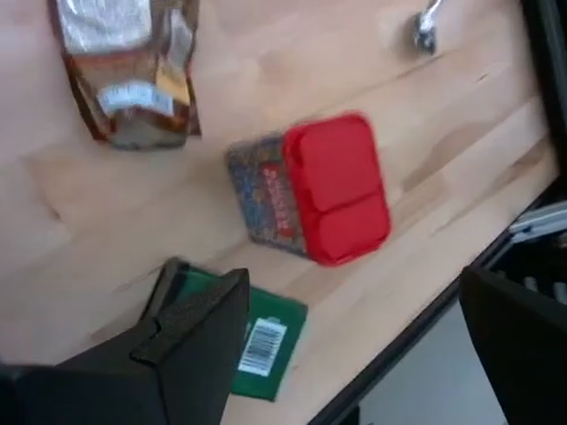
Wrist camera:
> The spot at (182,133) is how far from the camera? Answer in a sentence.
The distance between the lens and the spot at (182,133) is 195 mm.
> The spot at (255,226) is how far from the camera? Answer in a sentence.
The distance between the lens and the spot at (255,226) is 226 mm.
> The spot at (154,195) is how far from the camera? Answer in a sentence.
The distance between the lens and the spot at (154,195) is 214 mm.
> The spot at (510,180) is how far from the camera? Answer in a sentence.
The distance between the lens and the spot at (510,180) is 355 mm.
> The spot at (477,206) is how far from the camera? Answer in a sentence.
The distance between the lens and the spot at (477,206) is 336 mm.
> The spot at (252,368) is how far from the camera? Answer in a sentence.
The distance between the lens and the spot at (252,368) is 211 mm.
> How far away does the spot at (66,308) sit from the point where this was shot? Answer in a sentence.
By my estimate, the spot at (66,308) is 198 mm from the camera.
